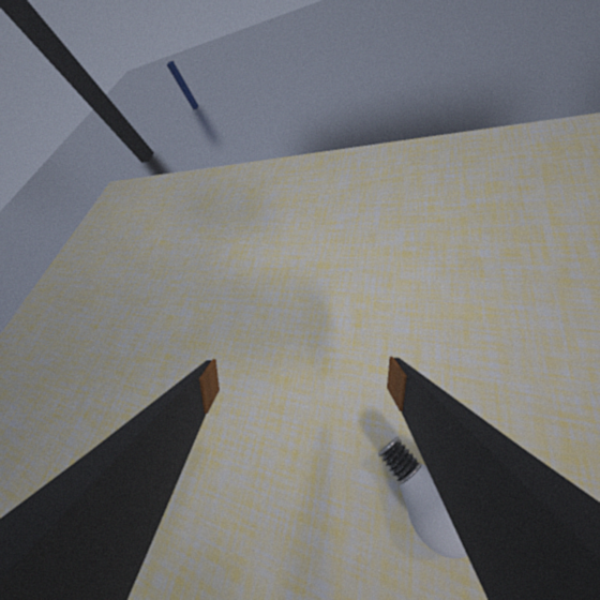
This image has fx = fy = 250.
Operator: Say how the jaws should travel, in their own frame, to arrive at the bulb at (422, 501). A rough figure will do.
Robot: right 6 centimeters, then down 7 centimeters, then back 1 centimeter
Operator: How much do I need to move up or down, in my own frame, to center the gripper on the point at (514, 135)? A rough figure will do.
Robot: up 15 centimeters
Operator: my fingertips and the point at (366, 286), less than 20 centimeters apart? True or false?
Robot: true
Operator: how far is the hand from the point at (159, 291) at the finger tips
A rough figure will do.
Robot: 24 centimeters
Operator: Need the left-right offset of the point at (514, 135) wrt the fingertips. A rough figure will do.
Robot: right 20 centimeters
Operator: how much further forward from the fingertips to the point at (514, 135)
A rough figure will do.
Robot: 17 centimeters
